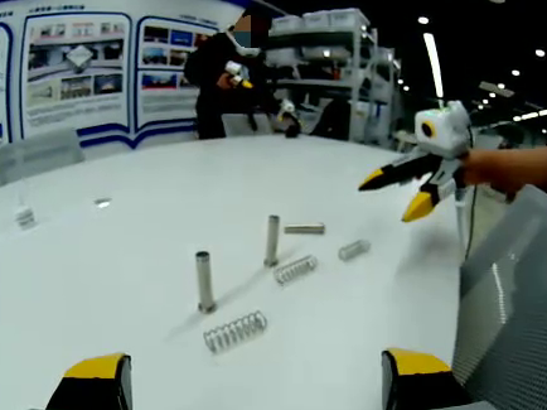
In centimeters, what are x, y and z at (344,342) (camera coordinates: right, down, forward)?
(6.2, 11.3, 19.7)

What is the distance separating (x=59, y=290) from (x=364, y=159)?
3.713ft

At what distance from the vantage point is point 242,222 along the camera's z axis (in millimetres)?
405

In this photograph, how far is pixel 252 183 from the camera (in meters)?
0.609

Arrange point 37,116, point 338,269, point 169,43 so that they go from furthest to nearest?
point 169,43 → point 37,116 → point 338,269

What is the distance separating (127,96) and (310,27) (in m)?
1.800

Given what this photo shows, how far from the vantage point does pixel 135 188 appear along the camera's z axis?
0.538 metres

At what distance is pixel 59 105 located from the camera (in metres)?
1.452

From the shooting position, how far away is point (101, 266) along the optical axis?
0.261m

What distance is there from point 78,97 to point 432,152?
226.6 centimetres

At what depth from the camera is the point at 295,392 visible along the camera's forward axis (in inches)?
5.91

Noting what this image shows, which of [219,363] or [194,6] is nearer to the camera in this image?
[219,363]

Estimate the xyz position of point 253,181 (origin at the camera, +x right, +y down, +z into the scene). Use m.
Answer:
(-0.045, -0.057, 0.628)

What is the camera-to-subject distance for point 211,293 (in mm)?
216

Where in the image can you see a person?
[221,63]

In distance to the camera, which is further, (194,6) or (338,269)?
(194,6)

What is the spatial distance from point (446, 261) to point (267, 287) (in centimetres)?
27.6

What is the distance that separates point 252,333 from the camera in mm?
202
